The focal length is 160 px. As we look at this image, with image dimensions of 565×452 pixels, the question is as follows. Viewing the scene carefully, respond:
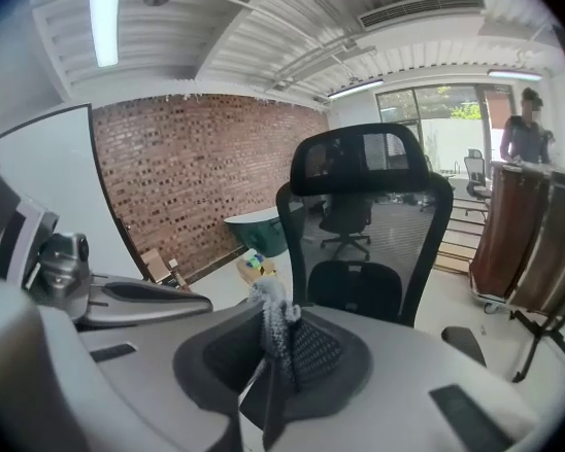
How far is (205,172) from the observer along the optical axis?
177.8cm

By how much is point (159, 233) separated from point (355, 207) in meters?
1.941

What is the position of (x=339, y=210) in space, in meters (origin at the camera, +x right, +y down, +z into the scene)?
(0.162, -0.044, 0.424)

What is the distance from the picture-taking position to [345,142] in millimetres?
333

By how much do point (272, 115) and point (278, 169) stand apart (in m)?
0.967

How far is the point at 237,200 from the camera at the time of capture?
2159 millimetres

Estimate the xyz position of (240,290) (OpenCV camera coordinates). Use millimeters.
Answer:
(-463, 726, 1622)

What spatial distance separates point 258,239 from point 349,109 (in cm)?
377.9

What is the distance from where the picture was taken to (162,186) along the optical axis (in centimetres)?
145.1

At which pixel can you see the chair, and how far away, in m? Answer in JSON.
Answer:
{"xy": [368, 234], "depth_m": 0.403}

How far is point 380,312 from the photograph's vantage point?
0.431 m

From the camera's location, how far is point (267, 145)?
239.4 cm

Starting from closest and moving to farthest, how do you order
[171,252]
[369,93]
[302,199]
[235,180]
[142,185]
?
[302,199]
[142,185]
[171,252]
[235,180]
[369,93]

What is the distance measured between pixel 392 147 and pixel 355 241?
0.264 meters

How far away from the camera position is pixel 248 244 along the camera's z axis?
6.177ft

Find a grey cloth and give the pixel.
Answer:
(275,320)

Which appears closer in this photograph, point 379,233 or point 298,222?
point 379,233

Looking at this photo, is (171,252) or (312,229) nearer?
(312,229)

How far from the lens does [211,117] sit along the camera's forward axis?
1.691 m
